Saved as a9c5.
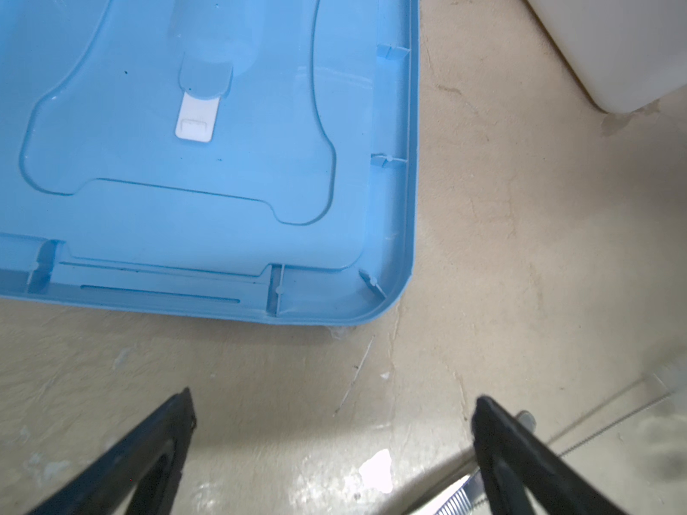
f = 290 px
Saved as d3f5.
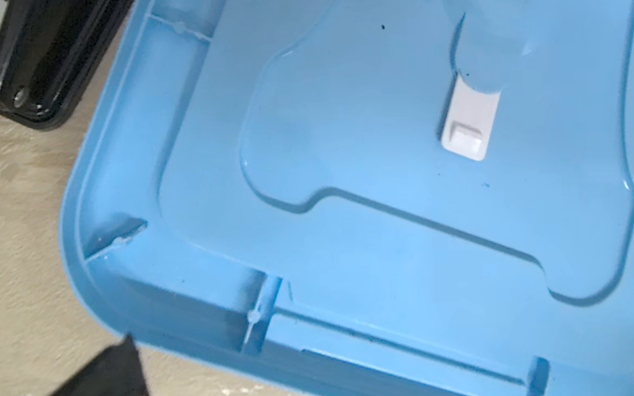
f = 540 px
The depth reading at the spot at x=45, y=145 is 7.8 inches.
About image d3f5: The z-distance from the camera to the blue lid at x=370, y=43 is 7.8 inches.
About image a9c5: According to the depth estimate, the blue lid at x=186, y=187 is 5.8 inches from the camera.
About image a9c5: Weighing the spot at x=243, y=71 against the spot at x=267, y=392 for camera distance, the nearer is the spot at x=267, y=392.
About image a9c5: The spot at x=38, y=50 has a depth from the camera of 5.6 inches.
